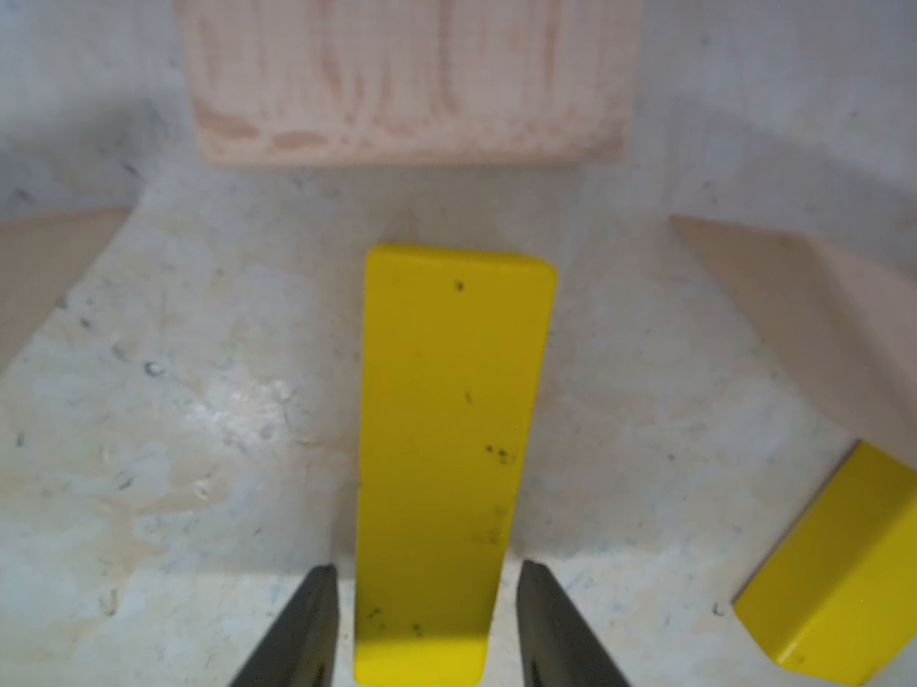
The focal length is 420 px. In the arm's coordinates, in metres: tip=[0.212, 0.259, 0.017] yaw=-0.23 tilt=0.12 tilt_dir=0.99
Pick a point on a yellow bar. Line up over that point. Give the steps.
Yellow bar: at (454, 425)
Where the gripper would land: (435, 564)
Gap right in the image ≈ 0.003 m
Gap up in the image ≈ 0.042 m
Image right, in the arm's axes = (cos(yaw), sin(yaw)) = (cos(-0.23), sin(-0.23)) = (0.974, -0.228)
Image up, in the arm's axes = (-sin(yaw), cos(yaw)) = (0.228, 0.974)
Move = gap right * image right + gap up * image up = 0.003 * (0.974, -0.228) + 0.042 * (0.228, 0.974) = (0.012, 0.040) m
Target = tip + move = (0.212, 0.259) + (0.012, 0.040) = (0.224, 0.299) m
Distance to move = sqrt(0.012^2 + 0.040^2) = 0.042 m
Already lined up (within 0.02 m)? 0.042 >= 0.02, so no
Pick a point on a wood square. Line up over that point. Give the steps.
Wood square: at (405, 47)
Where the gripper would land: (435, 564)
Gap right in the image ≈ -0.005 m
Gap up in the image ≈ 0.092 m
Image right, in the arm's axes = (cos(yaw), sin(yaw)) = (cos(-0.23), sin(-0.23)) = (0.974, -0.228)
Image up, in the arm's axes = (-sin(yaw), cos(yaw)) = (0.228, 0.974)
Move = gap right * image right + gap up * image up = -0.005 * (0.974, -0.228) + 0.092 * (0.228, 0.974) = (0.016, 0.091) m
Target = tip + move = (0.212, 0.259) + (0.016, 0.091) = (0.228, 0.350) m
Distance to move = sqrt(0.016^2 + 0.091^2) = 0.092 m
Already lined up (within 0.02 m)? 0.092 >= 0.02, so no
